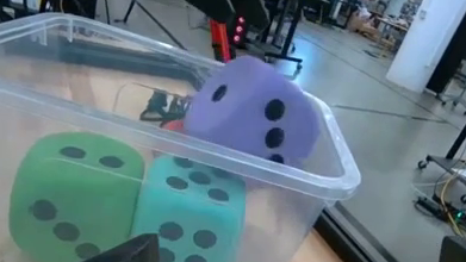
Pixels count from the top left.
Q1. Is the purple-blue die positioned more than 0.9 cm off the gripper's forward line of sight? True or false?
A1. True

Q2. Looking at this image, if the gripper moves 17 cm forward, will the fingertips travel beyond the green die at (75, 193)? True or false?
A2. True

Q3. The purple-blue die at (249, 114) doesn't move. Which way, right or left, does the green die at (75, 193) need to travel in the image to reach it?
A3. Right

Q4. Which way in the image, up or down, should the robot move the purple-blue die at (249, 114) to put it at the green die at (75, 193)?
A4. Down

